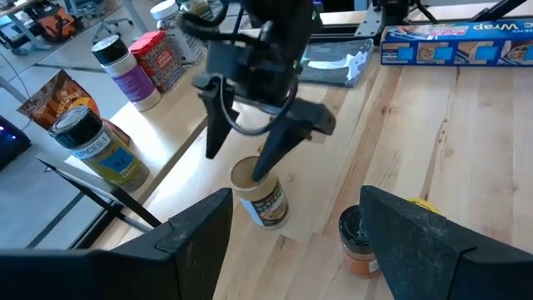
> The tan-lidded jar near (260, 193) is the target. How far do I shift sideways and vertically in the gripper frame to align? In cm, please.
left: 2.1 cm and down: 10.7 cm
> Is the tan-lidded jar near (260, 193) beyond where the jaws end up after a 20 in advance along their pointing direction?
no
